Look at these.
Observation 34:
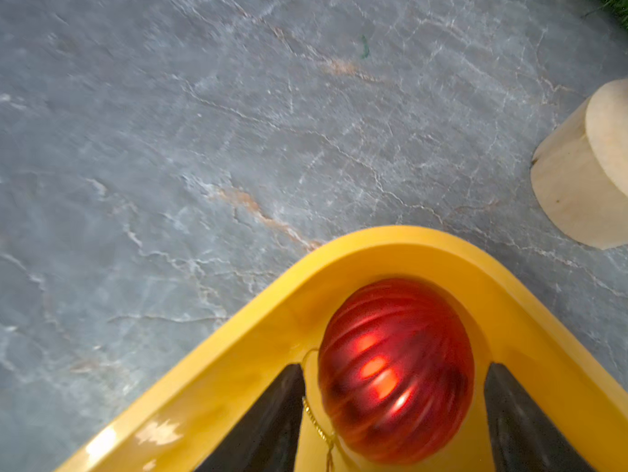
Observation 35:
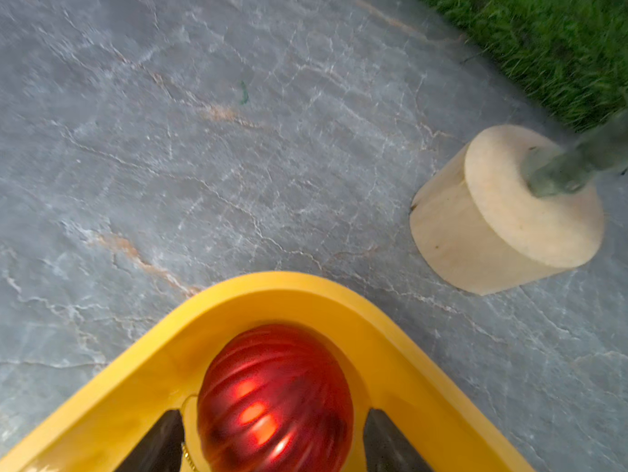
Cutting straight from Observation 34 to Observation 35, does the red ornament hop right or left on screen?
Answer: left
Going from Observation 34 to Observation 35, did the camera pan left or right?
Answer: right
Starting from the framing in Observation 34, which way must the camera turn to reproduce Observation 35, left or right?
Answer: right
